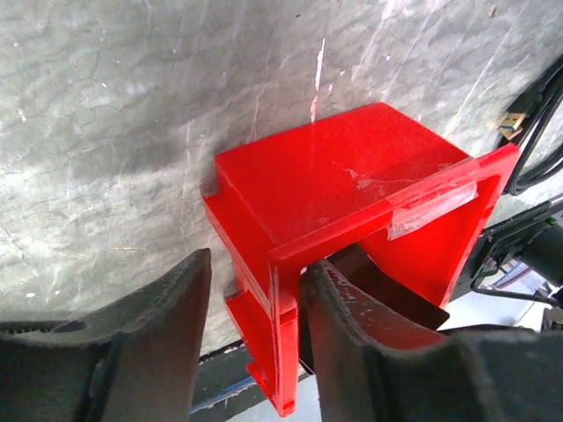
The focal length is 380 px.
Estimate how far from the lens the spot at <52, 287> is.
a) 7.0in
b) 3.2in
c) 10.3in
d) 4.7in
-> a) 7.0in
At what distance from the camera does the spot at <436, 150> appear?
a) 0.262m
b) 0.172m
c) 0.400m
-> b) 0.172m
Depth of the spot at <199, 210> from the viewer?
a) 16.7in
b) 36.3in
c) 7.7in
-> c) 7.7in
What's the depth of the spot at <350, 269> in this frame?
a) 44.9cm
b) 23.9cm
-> b) 23.9cm
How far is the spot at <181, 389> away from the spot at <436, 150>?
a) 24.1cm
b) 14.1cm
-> b) 14.1cm
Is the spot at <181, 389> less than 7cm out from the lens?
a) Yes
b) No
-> b) No
